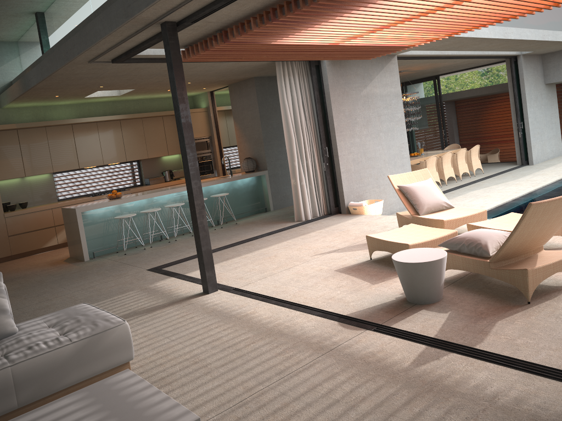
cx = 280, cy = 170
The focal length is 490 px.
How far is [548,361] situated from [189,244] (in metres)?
6.17

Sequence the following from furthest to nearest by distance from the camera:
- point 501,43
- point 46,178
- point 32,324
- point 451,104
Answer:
point 451,104, point 501,43, point 46,178, point 32,324

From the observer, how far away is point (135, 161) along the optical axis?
11.6m

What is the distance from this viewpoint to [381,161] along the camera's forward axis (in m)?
9.78

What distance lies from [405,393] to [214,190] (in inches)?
295

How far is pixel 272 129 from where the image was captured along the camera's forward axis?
10788 millimetres

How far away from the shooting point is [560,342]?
10.4ft

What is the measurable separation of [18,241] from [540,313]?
897 centimetres

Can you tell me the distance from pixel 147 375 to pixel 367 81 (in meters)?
7.42

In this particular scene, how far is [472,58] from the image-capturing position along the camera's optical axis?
12.8m

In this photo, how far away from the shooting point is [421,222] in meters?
6.40

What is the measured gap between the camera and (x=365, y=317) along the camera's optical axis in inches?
160

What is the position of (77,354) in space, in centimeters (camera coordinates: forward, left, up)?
(332, 140, -127)

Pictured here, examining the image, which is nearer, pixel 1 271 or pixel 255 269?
pixel 255 269

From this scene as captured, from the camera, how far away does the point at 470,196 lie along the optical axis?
10.7 m

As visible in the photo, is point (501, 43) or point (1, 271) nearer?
point (1, 271)

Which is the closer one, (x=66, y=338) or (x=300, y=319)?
(x=66, y=338)

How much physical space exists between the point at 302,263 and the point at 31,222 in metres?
6.16

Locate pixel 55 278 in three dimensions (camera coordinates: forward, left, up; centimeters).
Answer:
(711, 330, -160)

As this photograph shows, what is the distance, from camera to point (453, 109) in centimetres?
2066

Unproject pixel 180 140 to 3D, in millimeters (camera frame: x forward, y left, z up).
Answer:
(5221, 1078, 315)

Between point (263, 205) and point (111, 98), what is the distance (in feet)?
13.3

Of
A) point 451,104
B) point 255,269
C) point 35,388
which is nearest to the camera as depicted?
point 35,388
